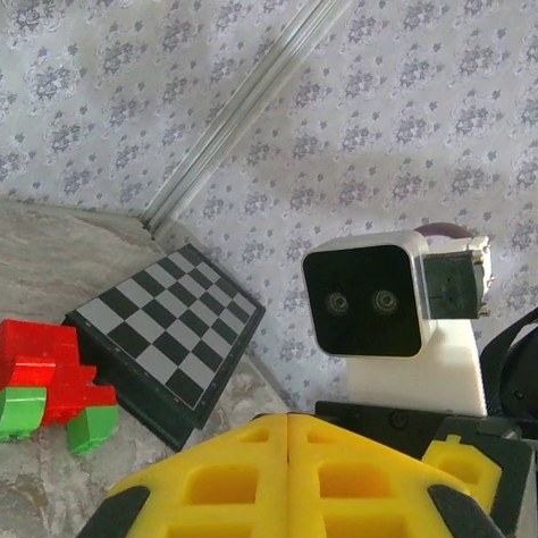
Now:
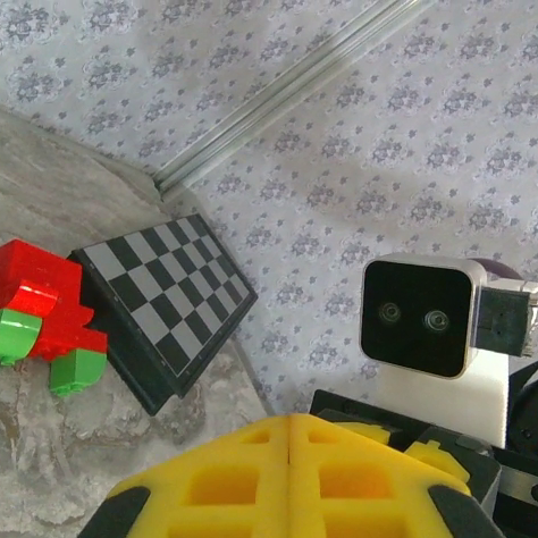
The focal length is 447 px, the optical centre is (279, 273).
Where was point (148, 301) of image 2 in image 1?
[150, 343]
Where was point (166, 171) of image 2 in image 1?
[151, 210]
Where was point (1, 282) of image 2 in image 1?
[0, 362]
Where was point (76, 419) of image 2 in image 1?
[102, 473]
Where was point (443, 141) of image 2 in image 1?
[407, 115]
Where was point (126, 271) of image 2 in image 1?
[124, 320]
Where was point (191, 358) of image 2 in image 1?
[204, 387]
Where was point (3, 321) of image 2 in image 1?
[8, 400]
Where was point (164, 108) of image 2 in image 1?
[131, 152]
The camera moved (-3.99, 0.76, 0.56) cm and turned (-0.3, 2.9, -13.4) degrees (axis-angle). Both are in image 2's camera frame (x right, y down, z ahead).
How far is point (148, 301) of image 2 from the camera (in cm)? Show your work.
Match in image 1: (150, 343)
Lens distortion: small
Corrected for the turn = (150, 343) rotated by (0.3, -2.9, 13.4) degrees = (113, 307)
Parallax in x = 113 − 148 = -35 px
Pixels from centre = 113 − 279 = -166 px
Depth = (focal length × move right − pixels from centre × move ahead) ÷ parallax = (447 × (-3.99) − (-166) × 0.56) ÷ (-35) = (-1783.53 − (-92.96)) ÷ (-35) = -1690.57 ÷ (-35) = 48.3 cm
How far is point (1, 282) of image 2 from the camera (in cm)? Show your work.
Match in image 1: (0, 362)
Lens distortion: small
Corrected for the turn = (0, 362) rotated by (0.3, -2.9, 13.4) degrees = (-46, 291)
Parallax in x = -46 − 1 = -47 px
Pixels from centre = -46 − 279 = -325 px
Depth = (focal length × move right − pixels from centre × move ahead) ÷ parallax = (447 × (-3.99) − (-325) × 0.56) ÷ (-47) = (-1783.53 − (-182)) ÷ (-47) = -1601.53 ÷ (-47) = 34.1 cm
